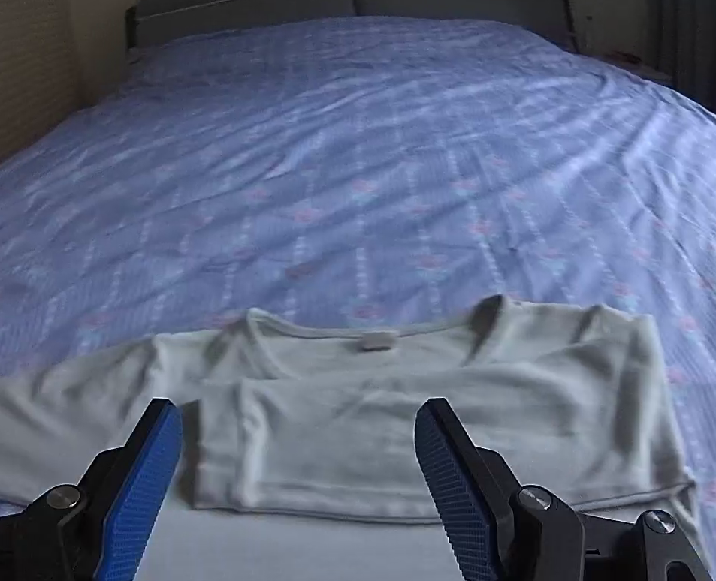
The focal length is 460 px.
Give me the depth of the point at (252, 542). Measure in inches. Format: JSON
Answer:
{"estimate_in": 7.9}
Give me the depth of the point at (155, 189). Measure in inches. Format: JSON
Answer:
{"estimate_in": 19.7}
Give me the depth of the point at (469, 425). Measure in inches. Format: JSON
Answer:
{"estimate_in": 9.7}
Give me the depth of the point at (267, 493). Measure in inches. Format: JSON
Answer:
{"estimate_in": 8.6}
Give me the depth of the point at (1, 442). Measure in inches. Format: JSON
Answer:
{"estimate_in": 9.1}
Give me the depth of the point at (539, 72). Measure in inches. Format: JSON
Answer:
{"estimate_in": 39.4}
Is the point at (281, 73) more than 30 in from where the picture was taken? Format: JSON
Answer:
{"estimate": true}
distance the point at (539, 72) and the point at (252, 542)
Measure in inches. Format: JSON
Answer:
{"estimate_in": 45.5}
